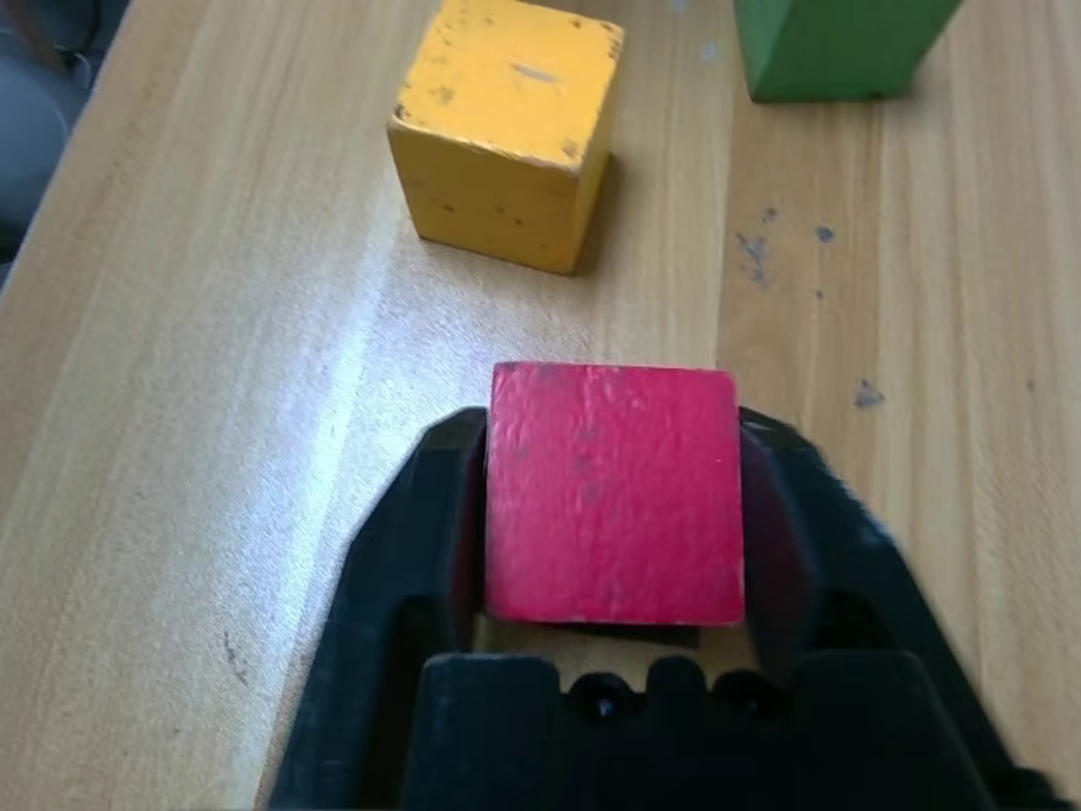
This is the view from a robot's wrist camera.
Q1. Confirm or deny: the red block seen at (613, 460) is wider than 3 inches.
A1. no

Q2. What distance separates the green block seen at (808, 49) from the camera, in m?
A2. 0.159

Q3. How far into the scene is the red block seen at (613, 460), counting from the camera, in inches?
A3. 4.1

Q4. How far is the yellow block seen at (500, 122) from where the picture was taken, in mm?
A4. 128

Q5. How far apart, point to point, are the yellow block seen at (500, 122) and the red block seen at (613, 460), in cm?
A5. 7.0

